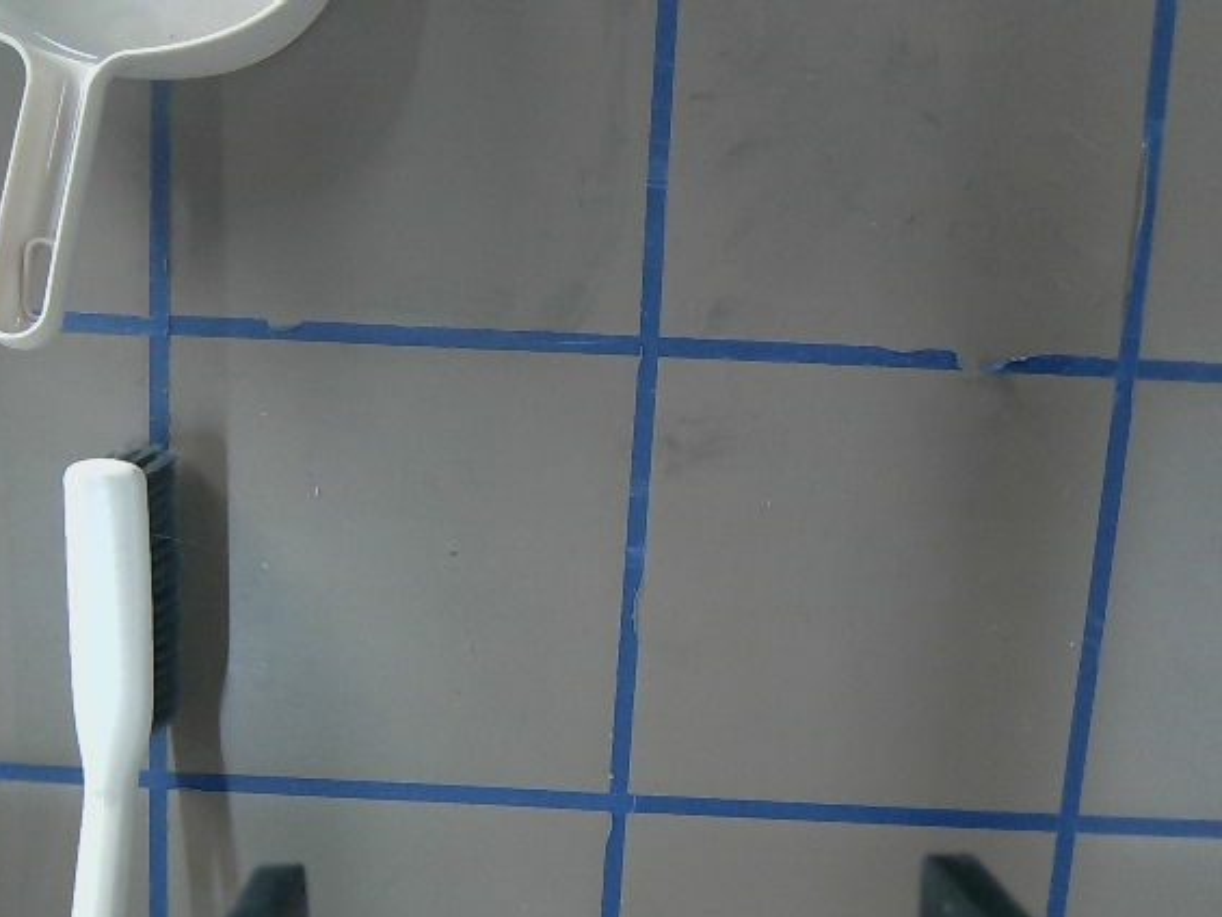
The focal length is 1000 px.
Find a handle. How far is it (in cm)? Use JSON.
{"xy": [61, 102], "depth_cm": 47.4}
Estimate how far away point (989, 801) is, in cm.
52.9
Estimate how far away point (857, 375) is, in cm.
49.9
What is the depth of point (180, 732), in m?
0.531
